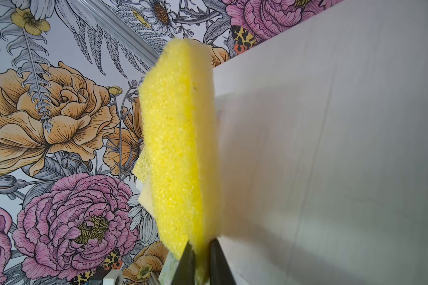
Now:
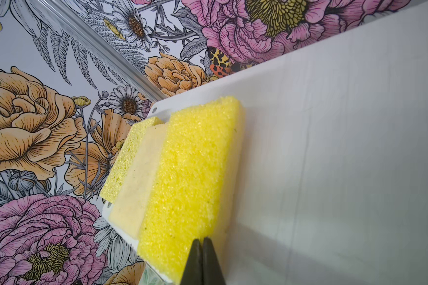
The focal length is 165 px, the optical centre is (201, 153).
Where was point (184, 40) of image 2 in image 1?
[207, 21]
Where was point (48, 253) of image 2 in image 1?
[92, 223]
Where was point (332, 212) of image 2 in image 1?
[349, 164]
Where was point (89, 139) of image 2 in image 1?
[122, 125]
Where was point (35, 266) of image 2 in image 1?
[83, 233]
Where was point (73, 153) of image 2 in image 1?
[109, 137]
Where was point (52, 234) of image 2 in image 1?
[95, 208]
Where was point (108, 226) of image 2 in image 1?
[139, 204]
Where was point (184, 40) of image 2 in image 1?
[208, 21]
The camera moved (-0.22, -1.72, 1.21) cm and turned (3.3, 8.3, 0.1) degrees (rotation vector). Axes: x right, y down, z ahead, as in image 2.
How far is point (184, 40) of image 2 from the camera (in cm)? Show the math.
Same point in image 1: (208, 21)
Lens distortion: small, but non-square pixels can throw off triangulation
Depth by eye ≈ 41.0 cm
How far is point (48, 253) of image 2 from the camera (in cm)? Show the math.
Same point in image 1: (92, 223)
Lens distortion: small, but non-square pixels can throw off triangulation
Depth by eye ≈ 47.8 cm
